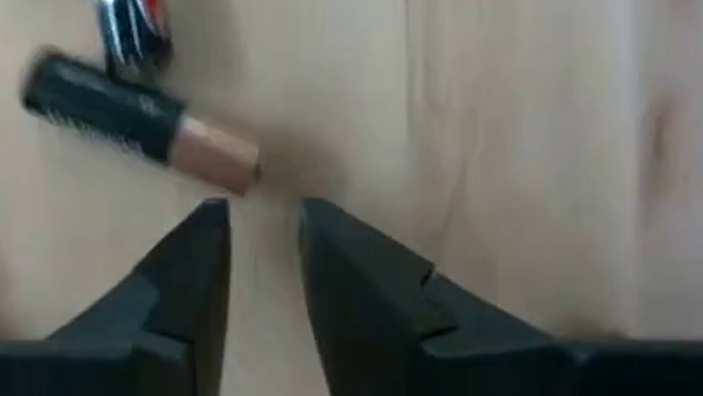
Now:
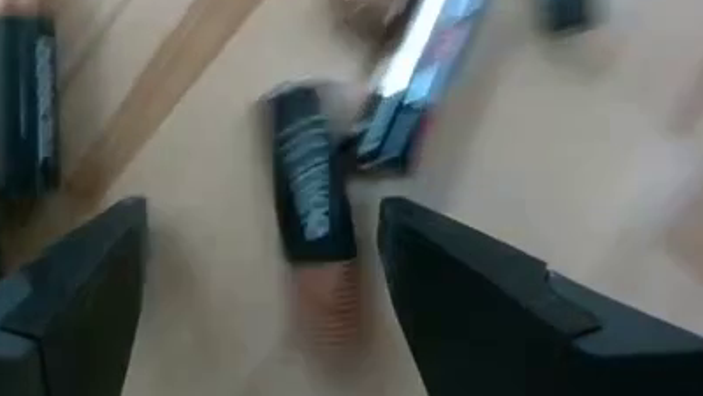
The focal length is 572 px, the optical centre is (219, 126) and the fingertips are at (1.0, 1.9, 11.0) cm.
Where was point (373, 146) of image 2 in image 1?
[123, 45]
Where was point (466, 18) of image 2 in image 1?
out of view
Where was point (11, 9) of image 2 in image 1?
out of view
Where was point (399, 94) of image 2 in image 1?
out of view
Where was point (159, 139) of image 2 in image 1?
out of view
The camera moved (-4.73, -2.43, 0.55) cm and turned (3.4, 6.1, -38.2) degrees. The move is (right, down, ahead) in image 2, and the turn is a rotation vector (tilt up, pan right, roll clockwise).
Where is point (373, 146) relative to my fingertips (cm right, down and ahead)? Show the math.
Same point in image 1: (123, 45)
Lens distortion: small
Corrected for the turn = (123, 45) rotated by (-3.4, -6.1, 38.2) degrees = (126, 14)
Shift in x = 126 - 373 = -247 px
Pixels from centre = 126 - 219 = -93 px
Depth = (focal length · move right - pixels from centre · move ahead) / shift = (572 · (-4.73) - (-93) · 0.55) / (-247) = (-2705.56 - (-51.15)) / (-247) = -2654.41 / (-247) = 10.7 cm
Right of the camera = (x - centre x) · depth / focal length = (373 - 219) · 10.7 / 572 = 2.9 cm
Down from the camera = (y - centre y) · depth / focal length = (146 - 126) · 10.7 / 572 = 0.4 cm
Offset = (right, down, depth) - fingertips = (2.9, 0.4, 10.7) - (1.0, 1.9, 11.0) = (1.9, -1.5, -0.3) cm
Would closing now pinch that exact spot? maybe
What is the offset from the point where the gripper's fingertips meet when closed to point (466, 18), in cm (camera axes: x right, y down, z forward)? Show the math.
Same point in image 1: out of view, so can't triangulate
Depth ≈ 10.9 cm
Right of the camera = (x - centre x) · depth / focal length = (466 - 219) · 10.9 / 572 = 4.7 cm
Down from the camera = (y - centre y) · depth / focal length = (18 - 126) · 10.9 / 572 = -2.1 cm
Offset = (right, down, depth) - fingertips = (4.7, -2.1, 10.9) - (1.0, 1.9, 11.0) = (3.7, -4.0, -0.1) cm
Would closing now pinch that exact spot? no
